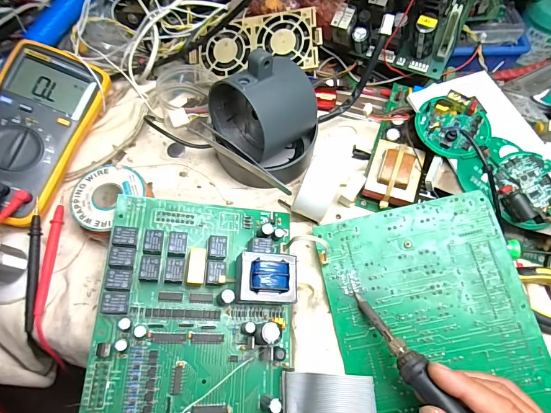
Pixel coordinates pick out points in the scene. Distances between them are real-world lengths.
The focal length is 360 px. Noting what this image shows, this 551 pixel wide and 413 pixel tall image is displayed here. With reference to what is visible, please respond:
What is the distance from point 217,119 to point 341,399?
26.9 centimetres

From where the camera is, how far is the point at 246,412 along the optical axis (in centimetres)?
29.1

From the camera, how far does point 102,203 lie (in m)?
0.350

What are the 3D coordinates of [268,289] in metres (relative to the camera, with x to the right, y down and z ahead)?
(-0.005, 0.067, 0.292)

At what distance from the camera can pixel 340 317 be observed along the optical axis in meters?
0.318

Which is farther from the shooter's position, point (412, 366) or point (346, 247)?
point (346, 247)

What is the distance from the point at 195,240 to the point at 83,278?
11.0 centimetres

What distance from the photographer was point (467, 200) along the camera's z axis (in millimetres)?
327

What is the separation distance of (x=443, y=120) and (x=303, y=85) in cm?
14.3

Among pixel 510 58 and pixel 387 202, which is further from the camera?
pixel 510 58

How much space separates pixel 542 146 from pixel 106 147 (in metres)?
0.447

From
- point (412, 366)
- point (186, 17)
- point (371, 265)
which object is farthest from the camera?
point (186, 17)

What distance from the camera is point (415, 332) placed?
1.003 feet

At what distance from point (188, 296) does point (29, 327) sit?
0.147m

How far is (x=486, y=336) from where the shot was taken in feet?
0.975

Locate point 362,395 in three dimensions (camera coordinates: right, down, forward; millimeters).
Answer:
(64, 141, 269)

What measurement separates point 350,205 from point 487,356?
176 millimetres

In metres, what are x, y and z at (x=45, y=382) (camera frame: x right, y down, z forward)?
(-0.249, 0.191, 0.392)

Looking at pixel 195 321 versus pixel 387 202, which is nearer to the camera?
pixel 195 321

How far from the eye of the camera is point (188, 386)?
0.933 ft

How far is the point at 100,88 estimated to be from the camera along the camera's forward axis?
0.372 m

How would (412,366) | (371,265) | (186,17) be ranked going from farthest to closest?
(186,17) → (371,265) → (412,366)

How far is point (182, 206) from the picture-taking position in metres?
0.331
